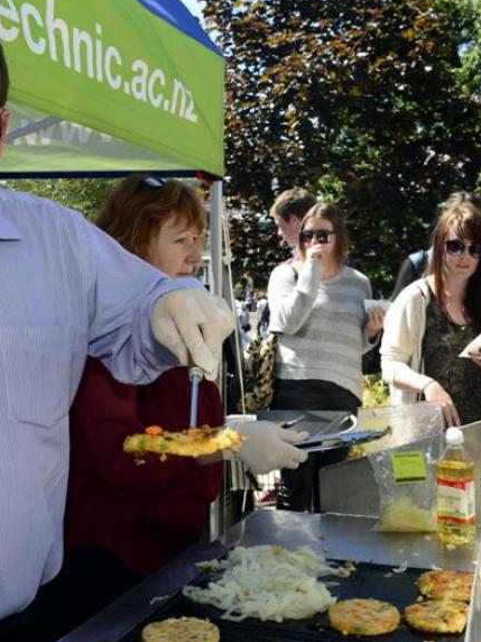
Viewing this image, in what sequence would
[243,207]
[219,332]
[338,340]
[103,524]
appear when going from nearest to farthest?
[219,332] < [103,524] < [338,340] < [243,207]

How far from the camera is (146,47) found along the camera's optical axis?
2.86 meters

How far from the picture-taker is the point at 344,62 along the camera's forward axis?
9.99 m

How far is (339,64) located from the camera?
10002 millimetres

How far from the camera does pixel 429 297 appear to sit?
3482mm

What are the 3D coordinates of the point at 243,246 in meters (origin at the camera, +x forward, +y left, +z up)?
(9.53, -0.04, 0.94)

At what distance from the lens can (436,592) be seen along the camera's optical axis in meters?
1.85

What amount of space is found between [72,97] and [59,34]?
188 mm

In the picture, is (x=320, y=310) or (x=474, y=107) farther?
(x=474, y=107)

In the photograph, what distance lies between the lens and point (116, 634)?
162 centimetres

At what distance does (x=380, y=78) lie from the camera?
33.0ft

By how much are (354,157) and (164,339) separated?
9.02m

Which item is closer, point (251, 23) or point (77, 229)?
point (77, 229)

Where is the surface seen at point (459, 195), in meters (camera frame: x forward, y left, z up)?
(3.85, -1.11, 0.63)

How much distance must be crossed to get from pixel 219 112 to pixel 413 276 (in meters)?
1.55

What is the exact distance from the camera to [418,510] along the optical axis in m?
2.41

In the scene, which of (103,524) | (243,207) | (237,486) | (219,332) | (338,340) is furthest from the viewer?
(243,207)

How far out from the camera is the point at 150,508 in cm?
212

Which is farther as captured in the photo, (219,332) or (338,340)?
(338,340)

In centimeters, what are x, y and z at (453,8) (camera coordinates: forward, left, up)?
(1744, -488, 715)

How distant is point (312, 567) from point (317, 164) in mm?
8537

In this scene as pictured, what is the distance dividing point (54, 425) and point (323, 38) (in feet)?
31.4

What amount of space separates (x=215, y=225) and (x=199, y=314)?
250cm
